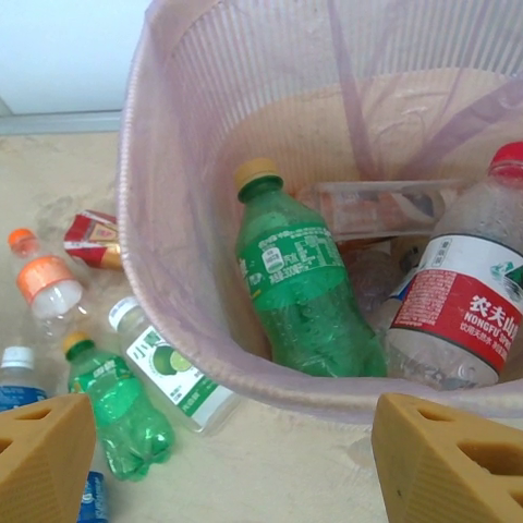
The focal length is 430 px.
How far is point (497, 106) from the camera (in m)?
0.292
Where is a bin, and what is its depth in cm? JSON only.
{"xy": [340, 89], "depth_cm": 31.1}
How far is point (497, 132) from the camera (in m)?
0.304
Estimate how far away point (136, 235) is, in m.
0.161
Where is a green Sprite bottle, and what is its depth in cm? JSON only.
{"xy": [292, 267], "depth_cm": 24.2}
